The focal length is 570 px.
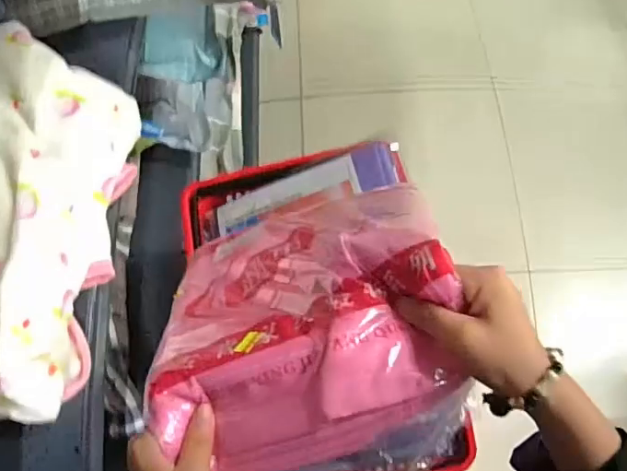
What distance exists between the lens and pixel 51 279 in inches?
21.28

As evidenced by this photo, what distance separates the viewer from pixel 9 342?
1.619ft

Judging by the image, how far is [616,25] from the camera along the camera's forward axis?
5.333 feet

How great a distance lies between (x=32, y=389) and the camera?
0.50 m

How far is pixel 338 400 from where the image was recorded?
33.4 centimetres

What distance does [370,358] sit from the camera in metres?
0.34

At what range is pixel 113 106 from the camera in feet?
2.08

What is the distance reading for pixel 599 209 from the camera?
4.676ft

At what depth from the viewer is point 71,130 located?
592mm
